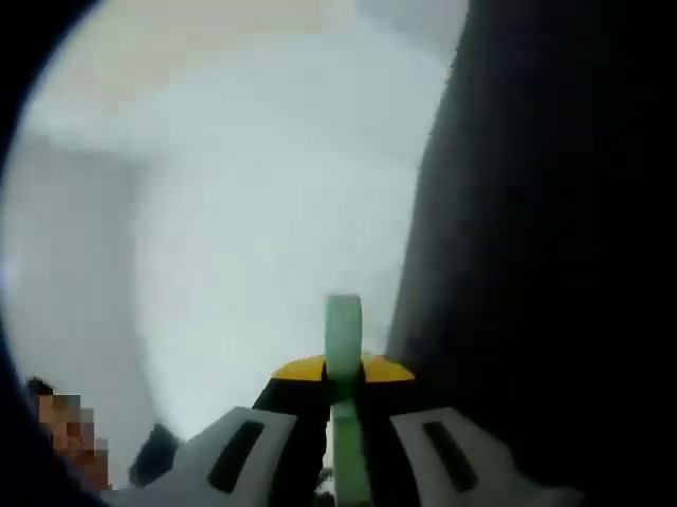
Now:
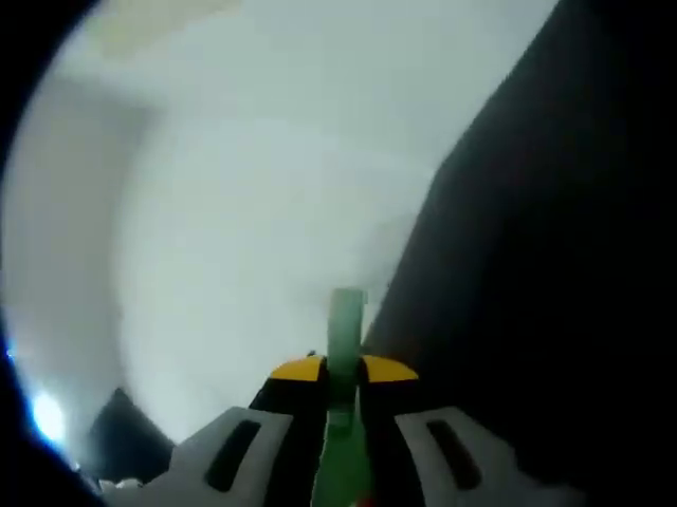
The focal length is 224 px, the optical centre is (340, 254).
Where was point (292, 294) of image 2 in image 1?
[315, 319]
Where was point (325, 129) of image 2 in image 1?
[310, 151]
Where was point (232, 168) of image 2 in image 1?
[228, 209]
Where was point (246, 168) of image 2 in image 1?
[243, 206]
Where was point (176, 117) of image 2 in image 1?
[162, 170]
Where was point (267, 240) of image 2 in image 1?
[278, 272]
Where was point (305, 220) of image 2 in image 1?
[311, 244]
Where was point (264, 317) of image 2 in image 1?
[292, 347]
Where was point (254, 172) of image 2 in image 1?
[251, 208]
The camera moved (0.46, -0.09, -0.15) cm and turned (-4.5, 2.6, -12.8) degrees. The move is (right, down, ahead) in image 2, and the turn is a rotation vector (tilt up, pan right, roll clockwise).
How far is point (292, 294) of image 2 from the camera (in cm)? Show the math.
Same point in image 1: (315, 319)
Lens distortion: small
With the camera's turn undone = (315, 319) rotated by (4.5, -2.6, 12.8) degrees = (294, 293)
Parallax in x = 294 − 292 = 2 px, too small to triangulate
Depth by eye ≈ 70.4 cm
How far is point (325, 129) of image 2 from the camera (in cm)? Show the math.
Same point in image 1: (310, 151)
Lens distortion: too large to triangulate
Depth by eye ≈ 65.5 cm
